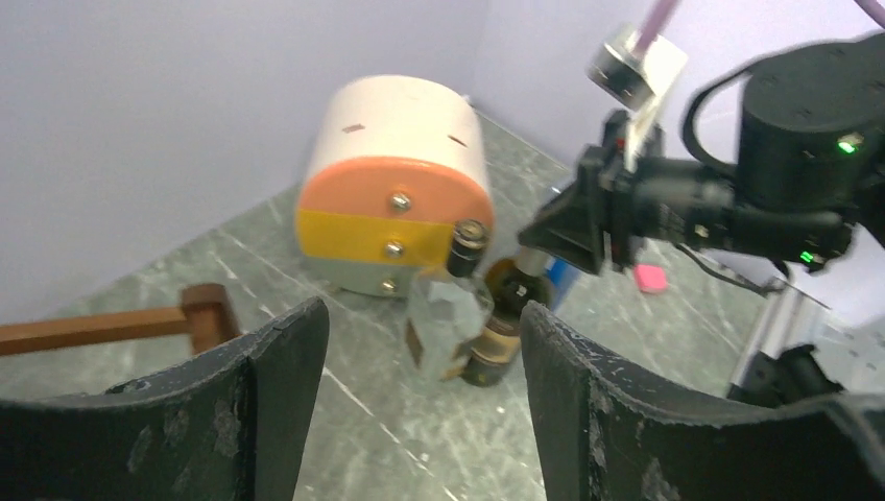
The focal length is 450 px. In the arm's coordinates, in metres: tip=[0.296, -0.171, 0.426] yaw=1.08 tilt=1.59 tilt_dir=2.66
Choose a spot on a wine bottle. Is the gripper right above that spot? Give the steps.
Wine bottle: pixel (503, 333)
Going straight down, the gripper lands: below the picture
Error right in the picture ~ 0.112 m
Error up in the picture ~ 0.156 m
Picture right, in the arm's axes = (cos(yaw), sin(yaw)) = (cos(1.08), sin(1.08)) = (0.471, 0.882)
Picture up, in the arm's axes = (-sin(yaw), cos(yaw)) = (-0.882, 0.471)
Move = error right * picture right + error up * picture up = 0.112 * (0.471, 0.882) + 0.156 * (-0.882, 0.471) = (-0.085, 0.172) m
Target = tip + move = (0.296, -0.171) + (-0.085, 0.172) = (0.211, 0.001) m
Distance to move = sqrt((-0.085)**2 + 0.172**2) = 0.192 m
Lined up (within 0.02 m)? 0.192 >= 0.02, so no
